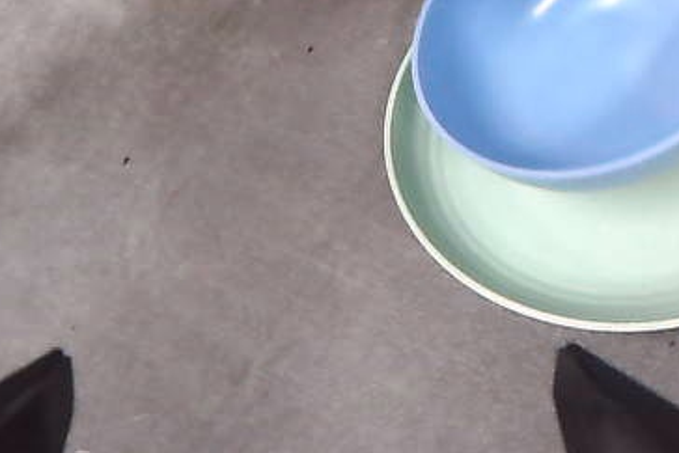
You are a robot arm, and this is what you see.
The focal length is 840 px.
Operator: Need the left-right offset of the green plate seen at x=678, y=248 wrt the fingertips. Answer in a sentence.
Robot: The left/right displacement of the green plate seen at x=678, y=248 relative to the tool tip is 14.7 cm to the right.
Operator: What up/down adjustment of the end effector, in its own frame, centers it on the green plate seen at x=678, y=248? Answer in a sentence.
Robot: The up/down move of the end effector in its own frame that lines it up with the green plate seen at x=678, y=248 is 8.0 cm down.
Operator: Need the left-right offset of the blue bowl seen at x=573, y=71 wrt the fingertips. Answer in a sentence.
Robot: The left/right displacement of the blue bowl seen at x=573, y=71 relative to the tool tip is 11.8 cm to the right.
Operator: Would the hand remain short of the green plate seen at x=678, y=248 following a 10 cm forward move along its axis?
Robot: Yep
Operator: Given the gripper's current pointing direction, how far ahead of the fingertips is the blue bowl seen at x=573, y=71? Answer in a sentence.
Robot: The approach depth from the fingertips to the blue bowl seen at x=573, y=71 is about 26.9 cm.
